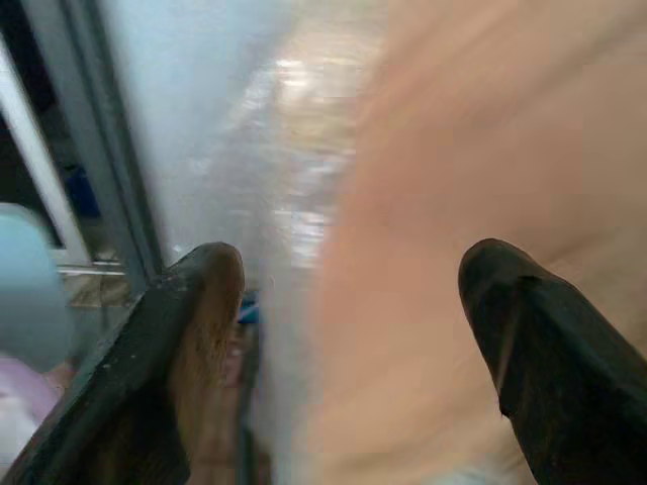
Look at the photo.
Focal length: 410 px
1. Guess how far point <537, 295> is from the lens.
2.8 inches
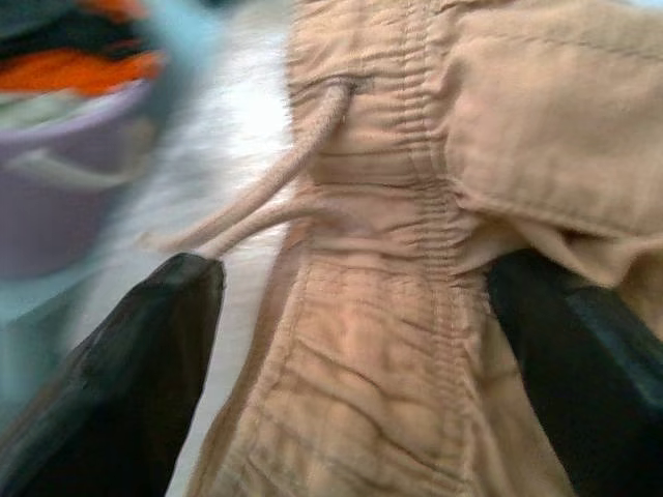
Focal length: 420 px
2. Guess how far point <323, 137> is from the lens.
3.9 inches
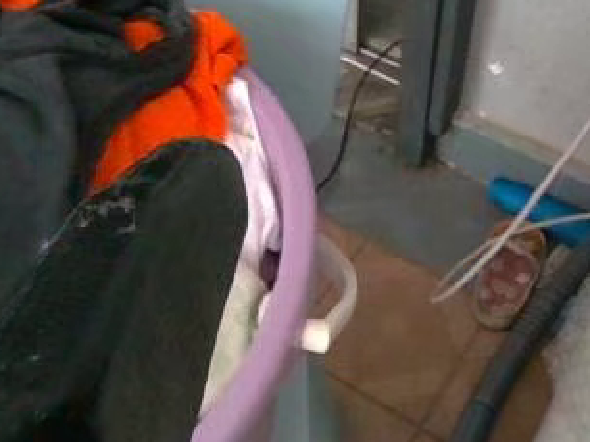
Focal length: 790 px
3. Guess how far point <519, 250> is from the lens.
37.9 inches
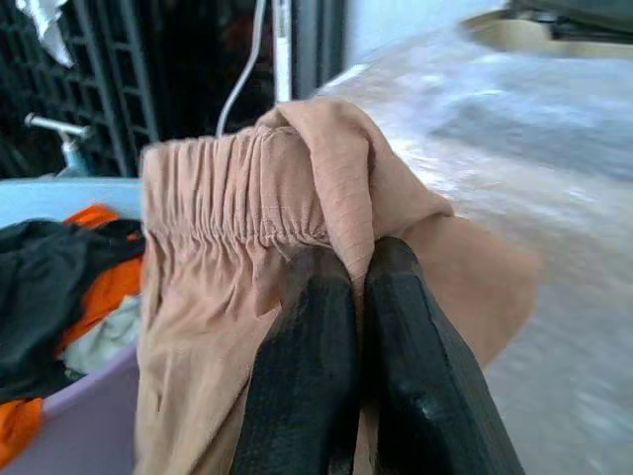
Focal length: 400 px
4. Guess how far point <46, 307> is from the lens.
15.3 inches
